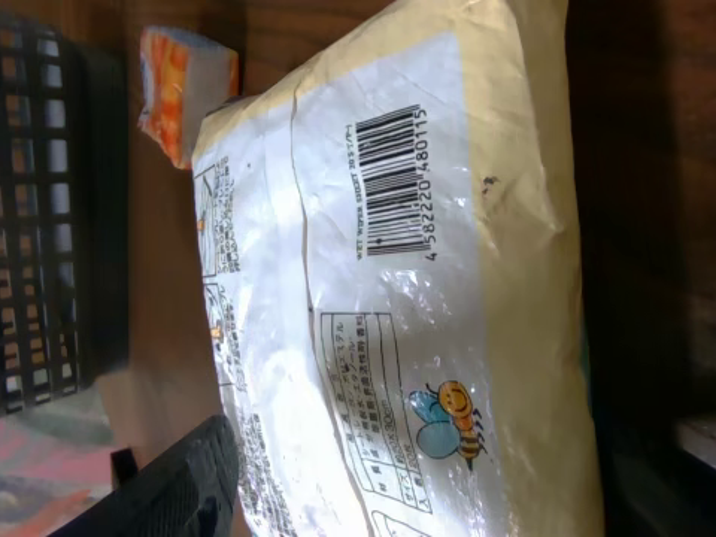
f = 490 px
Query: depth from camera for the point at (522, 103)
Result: Somewhere near 0.070 m.
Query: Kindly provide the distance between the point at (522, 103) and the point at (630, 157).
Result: ~0.027 m
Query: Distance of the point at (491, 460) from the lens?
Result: The camera is 0.076 m from the point at (491, 460).
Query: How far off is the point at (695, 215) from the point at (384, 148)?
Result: Just about 0.053 m.
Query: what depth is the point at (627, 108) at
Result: I'd estimate 0.082 m.
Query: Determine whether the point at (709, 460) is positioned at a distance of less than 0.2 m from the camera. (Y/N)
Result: Y
